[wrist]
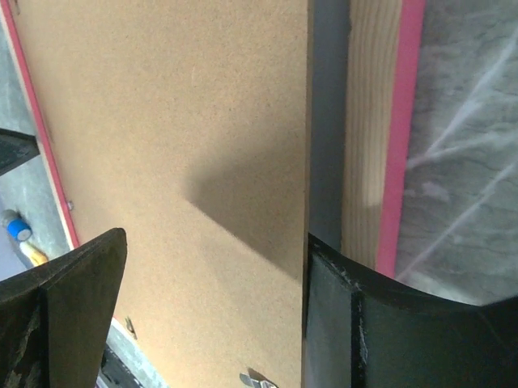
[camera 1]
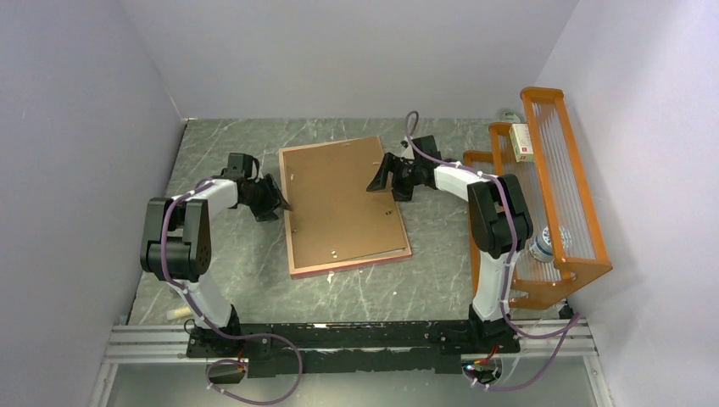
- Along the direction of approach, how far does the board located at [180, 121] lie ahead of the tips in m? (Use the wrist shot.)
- roughly 0.044m
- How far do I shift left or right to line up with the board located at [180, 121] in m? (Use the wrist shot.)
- left: 0.013m
